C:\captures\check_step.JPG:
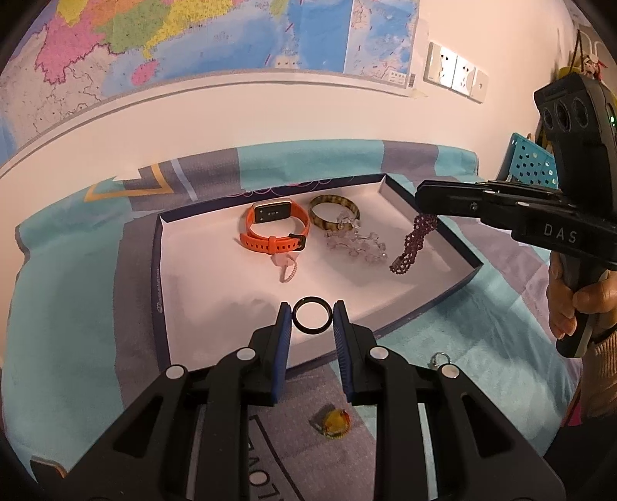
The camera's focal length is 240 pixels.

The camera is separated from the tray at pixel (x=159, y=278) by 16.8 centimeters.
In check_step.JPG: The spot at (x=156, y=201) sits 28.0 centimeters from the camera.
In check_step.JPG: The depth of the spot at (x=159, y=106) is 21.6 centimeters.
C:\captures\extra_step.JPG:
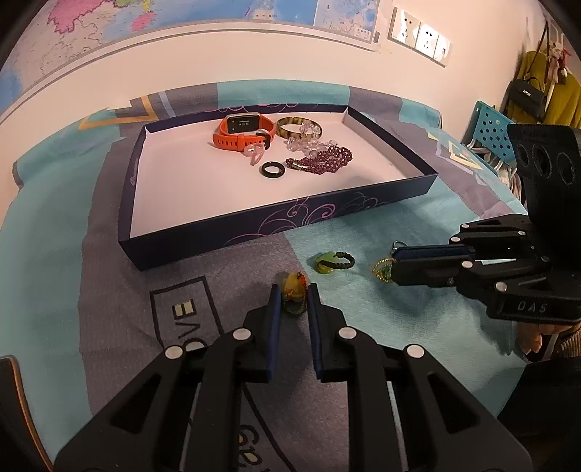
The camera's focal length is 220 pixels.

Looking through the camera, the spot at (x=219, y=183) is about 18.8 centimeters away.
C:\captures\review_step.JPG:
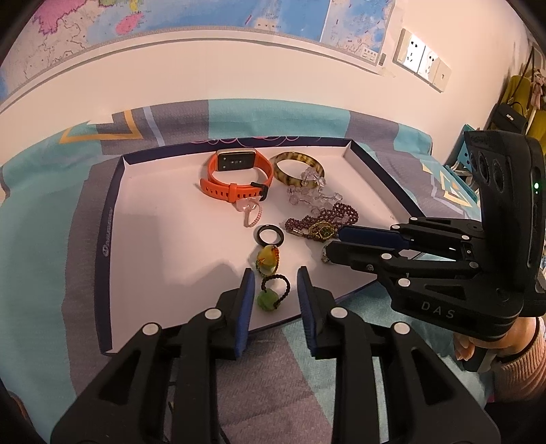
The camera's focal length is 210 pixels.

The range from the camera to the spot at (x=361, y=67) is 28.5 centimeters.
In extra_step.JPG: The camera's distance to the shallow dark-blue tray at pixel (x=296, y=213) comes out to 15.3 centimeters.
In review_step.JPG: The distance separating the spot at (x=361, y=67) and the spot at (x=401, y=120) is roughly 20.5 centimeters.
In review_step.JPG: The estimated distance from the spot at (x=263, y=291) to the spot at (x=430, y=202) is 30.3 centimeters.
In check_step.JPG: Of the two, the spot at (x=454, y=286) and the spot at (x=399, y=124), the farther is the spot at (x=399, y=124).
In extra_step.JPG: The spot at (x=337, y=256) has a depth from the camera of 14.8 centimeters.
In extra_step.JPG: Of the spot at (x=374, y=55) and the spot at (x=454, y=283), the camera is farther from the spot at (x=374, y=55).
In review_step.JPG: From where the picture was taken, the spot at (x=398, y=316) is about 14.4 centimeters away.
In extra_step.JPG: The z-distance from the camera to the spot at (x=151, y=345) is 9.8 centimeters.
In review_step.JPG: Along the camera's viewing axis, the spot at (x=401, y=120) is 41.3 centimeters out.
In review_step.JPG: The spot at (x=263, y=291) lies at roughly 13.4 centimeters from the camera.
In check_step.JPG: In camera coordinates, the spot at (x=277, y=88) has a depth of 26.9 centimeters.
